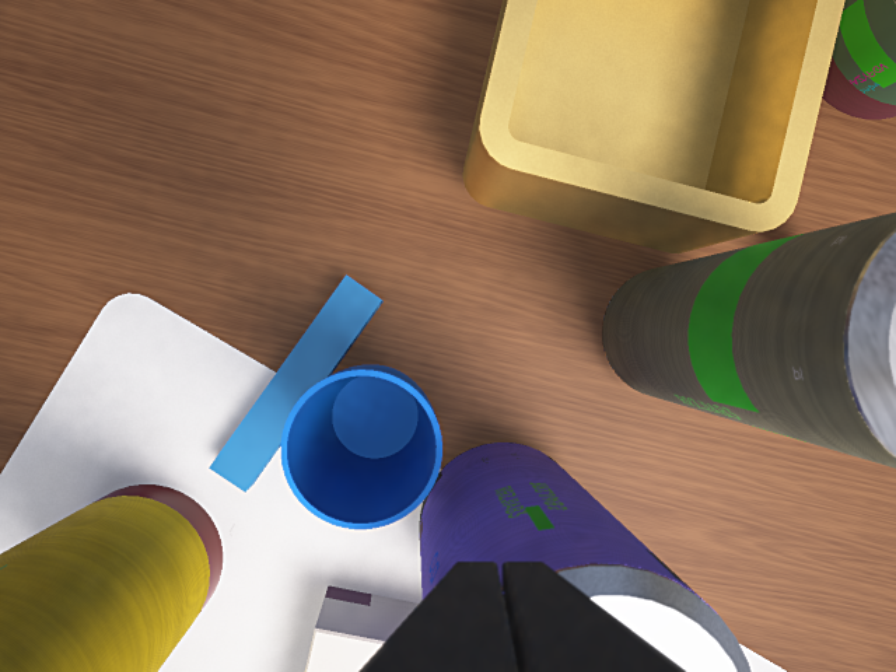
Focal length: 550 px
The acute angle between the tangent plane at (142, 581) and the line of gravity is 0°.
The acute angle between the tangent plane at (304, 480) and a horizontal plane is 89°.
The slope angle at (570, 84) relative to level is 0°.
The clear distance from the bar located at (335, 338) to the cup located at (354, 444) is 0.004m.
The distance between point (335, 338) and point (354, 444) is 0.042m.
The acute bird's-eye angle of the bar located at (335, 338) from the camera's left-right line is 55°.
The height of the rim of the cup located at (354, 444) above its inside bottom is 0.059m.
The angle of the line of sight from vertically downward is 4°.
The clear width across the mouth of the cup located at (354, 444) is 0.042m.
